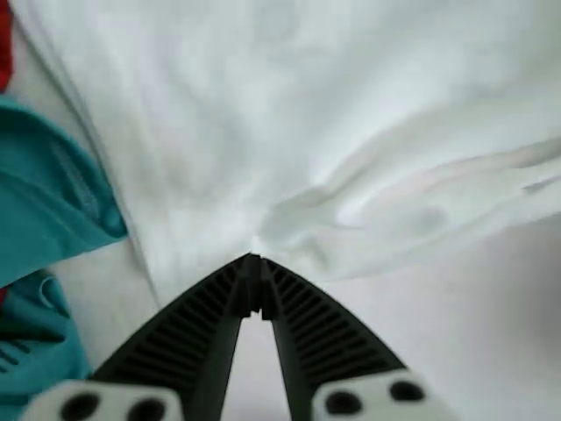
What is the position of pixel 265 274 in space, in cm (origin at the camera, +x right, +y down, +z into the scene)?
(-0.5, 2.0, 11.9)

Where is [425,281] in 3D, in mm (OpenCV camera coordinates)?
(67, 33, 184)

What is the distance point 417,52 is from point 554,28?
0.049 meters

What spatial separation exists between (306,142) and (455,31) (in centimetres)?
6.5

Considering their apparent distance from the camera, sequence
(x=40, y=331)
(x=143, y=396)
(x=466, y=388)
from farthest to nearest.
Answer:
(x=466, y=388) → (x=40, y=331) → (x=143, y=396)

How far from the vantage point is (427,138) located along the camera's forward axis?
6.11 inches

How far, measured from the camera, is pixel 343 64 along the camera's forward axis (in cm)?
14.4

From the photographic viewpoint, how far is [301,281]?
114 millimetres

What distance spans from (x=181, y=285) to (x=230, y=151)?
7.0 cm

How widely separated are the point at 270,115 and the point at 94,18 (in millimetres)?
69

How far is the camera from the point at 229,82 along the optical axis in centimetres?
14.6

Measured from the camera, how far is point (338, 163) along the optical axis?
16.0 centimetres

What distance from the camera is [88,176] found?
152 millimetres

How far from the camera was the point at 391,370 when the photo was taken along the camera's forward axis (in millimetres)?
83

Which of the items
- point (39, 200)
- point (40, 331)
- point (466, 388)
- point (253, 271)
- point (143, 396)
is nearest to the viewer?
point (143, 396)

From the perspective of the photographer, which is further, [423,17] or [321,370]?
[423,17]

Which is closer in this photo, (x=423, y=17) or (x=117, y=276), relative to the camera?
(x=423, y=17)

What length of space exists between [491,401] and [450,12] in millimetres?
198

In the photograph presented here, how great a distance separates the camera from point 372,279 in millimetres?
184

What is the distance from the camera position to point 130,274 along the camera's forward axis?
0.182 metres

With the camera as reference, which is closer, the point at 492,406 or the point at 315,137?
the point at 315,137

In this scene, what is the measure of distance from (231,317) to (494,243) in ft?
0.422

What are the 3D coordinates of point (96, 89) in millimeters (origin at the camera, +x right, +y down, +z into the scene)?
(-68, -45, 147)
